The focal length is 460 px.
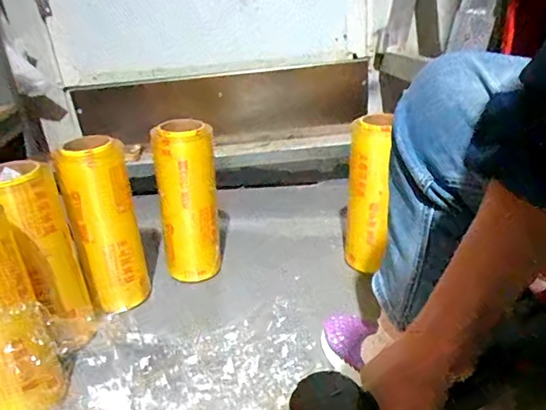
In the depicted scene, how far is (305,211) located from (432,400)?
2.768ft

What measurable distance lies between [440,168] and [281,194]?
0.813m

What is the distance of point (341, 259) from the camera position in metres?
1.021

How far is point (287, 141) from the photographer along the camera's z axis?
1220 millimetres

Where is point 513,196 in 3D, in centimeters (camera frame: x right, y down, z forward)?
(17.7, -0.6, 33.7)

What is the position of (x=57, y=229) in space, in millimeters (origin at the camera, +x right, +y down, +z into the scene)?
(-341, 38, 726)

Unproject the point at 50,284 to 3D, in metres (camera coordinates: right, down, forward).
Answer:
(-0.357, 0.127, 0.736)

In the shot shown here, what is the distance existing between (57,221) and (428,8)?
0.939m

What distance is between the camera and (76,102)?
4.056 ft

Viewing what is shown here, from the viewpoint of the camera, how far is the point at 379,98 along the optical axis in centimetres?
117.2

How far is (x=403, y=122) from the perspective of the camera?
48.2 centimetres

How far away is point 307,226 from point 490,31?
1.861ft

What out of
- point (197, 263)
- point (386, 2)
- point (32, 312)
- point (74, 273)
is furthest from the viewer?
point (386, 2)

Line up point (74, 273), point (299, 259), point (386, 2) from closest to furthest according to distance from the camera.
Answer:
point (74, 273) → point (299, 259) → point (386, 2)

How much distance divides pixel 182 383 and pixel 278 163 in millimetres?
682

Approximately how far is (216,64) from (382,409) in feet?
3.176

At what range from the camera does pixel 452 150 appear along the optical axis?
44.4cm

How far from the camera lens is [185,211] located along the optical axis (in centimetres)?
86.5

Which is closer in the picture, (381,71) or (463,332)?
(463,332)

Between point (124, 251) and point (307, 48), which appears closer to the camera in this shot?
point (124, 251)

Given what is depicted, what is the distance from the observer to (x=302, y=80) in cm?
171.7

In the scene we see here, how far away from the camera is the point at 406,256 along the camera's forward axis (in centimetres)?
52.9
